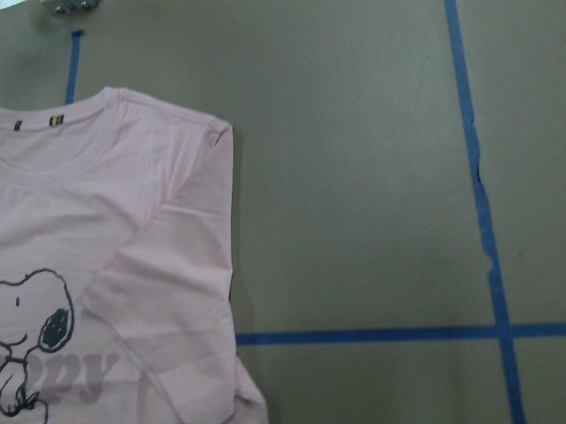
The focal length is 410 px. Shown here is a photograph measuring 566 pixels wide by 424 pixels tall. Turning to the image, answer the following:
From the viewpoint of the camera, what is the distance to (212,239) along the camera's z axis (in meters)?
0.341

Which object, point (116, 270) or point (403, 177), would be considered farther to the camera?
point (116, 270)

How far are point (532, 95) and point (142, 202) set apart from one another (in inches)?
13.04

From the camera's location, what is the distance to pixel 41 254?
37.6cm

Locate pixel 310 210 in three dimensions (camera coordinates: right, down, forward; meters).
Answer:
(0.022, 0.000, 0.331)

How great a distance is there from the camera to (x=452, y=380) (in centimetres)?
28.1

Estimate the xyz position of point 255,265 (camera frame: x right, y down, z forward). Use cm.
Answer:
(-2.3, 4.4, 33.0)

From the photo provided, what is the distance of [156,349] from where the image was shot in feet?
1.085

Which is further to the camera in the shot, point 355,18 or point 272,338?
point 355,18

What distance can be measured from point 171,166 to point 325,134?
14.0cm

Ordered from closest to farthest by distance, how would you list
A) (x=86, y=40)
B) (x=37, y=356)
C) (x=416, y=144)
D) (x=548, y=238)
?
1. (x=548, y=238)
2. (x=416, y=144)
3. (x=37, y=356)
4. (x=86, y=40)

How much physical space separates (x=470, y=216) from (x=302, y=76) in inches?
7.19

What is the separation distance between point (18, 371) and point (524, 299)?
0.411 meters

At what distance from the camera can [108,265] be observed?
1.173 ft

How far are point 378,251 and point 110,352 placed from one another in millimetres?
235

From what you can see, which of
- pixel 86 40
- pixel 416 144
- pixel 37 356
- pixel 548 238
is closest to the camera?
pixel 548 238

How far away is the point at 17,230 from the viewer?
1.274 ft

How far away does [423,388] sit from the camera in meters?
0.284

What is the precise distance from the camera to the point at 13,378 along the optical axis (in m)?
0.352

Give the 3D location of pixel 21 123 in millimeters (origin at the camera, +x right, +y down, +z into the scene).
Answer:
(-270, -90, 420)

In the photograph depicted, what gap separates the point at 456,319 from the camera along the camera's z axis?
0.290 metres

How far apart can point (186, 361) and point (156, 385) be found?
0.100 ft

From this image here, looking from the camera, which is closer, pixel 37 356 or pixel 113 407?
pixel 113 407
